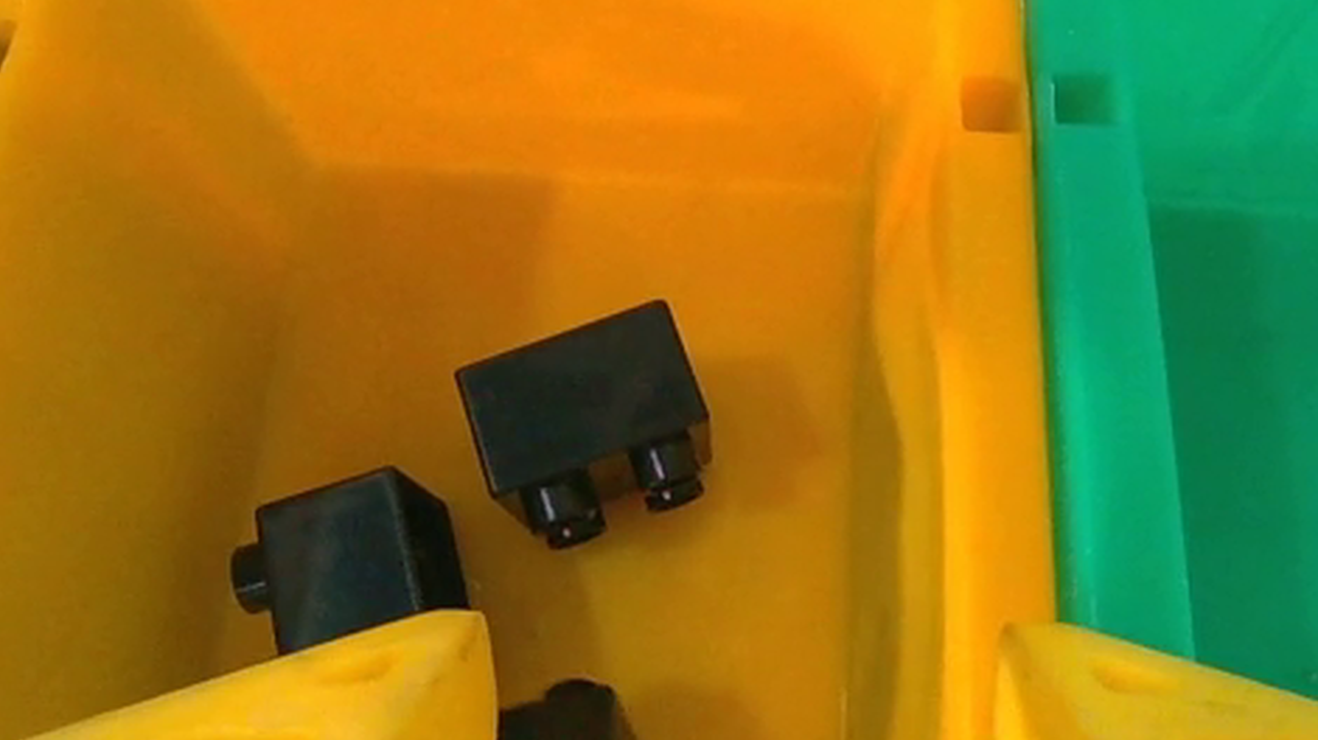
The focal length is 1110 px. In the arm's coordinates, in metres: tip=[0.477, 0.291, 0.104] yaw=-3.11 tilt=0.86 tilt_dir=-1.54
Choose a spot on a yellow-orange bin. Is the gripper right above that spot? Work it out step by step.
Yellow-orange bin: at (312, 116)
Spot straight below the gripper: (745, 708)
Offset right in the image ≈ -0.070 m
Offset up in the image ≈ 0.087 m
Image right, in the arm's axes = (cos(yaw), sin(yaw)) = (cos(-3.11), sin(-3.11)) = (-1.000, -0.032)
Image up, in the arm's axes = (-sin(yaw), cos(yaw)) = (0.032, -1.000)
Move = offset right × image right + offset up × image up = -0.070 × (-1.000, -0.032) + 0.087 × (0.032, -1.000) = (0.073, -0.085) m
New position = tip + move = (0.477, 0.291) + (0.073, -0.085) = (0.550, 0.206) m
Distance to move = √(0.073² + (-0.085)²) = 0.112 m
Lined up (within 0.02 m)? 0.112 ≥ 0.02, so no
